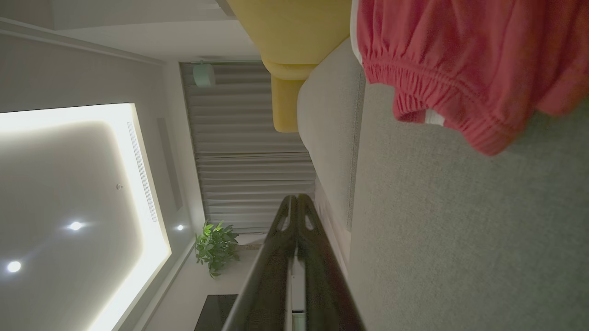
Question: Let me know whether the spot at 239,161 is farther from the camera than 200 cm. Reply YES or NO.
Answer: YES

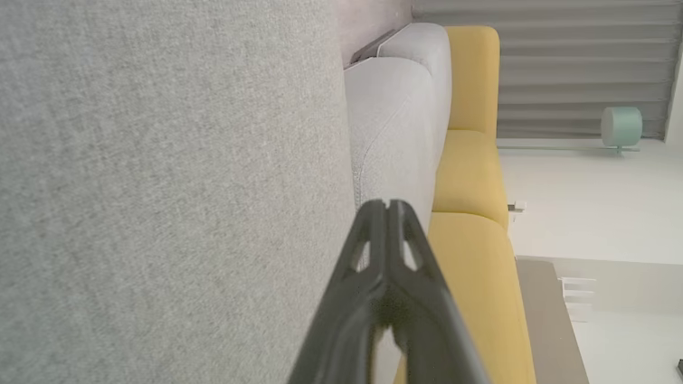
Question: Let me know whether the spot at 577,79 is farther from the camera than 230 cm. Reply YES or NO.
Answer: YES

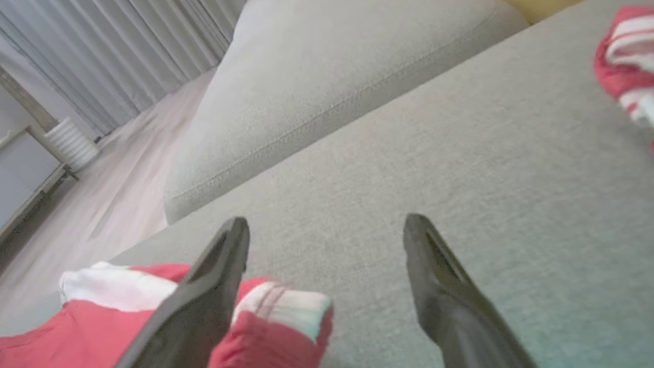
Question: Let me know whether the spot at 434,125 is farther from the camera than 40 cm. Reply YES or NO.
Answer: NO

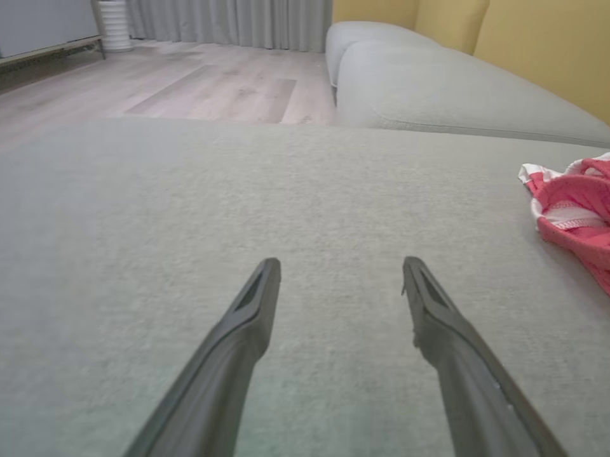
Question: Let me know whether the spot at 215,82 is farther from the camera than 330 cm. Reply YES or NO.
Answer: NO

